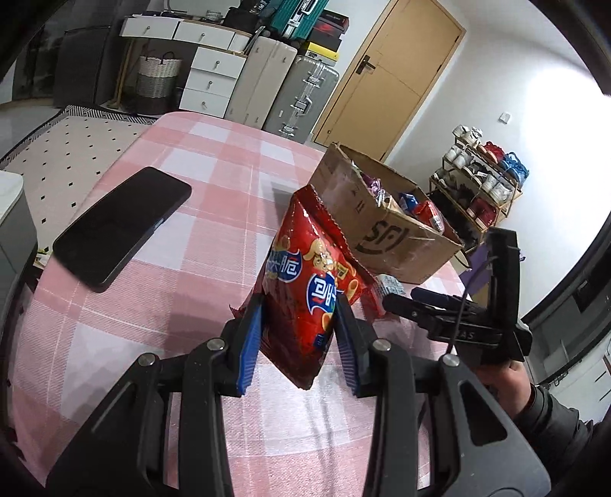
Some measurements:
Operator: Find a cardboard box and give the pixel. If it isn't there, say absent.
Robot: (386, 226)
Operator: Where in the image do you see a wooden door, and how far from the camera (in metres)? If it isn't there, say absent.
Robot: (393, 77), 2.279 meters
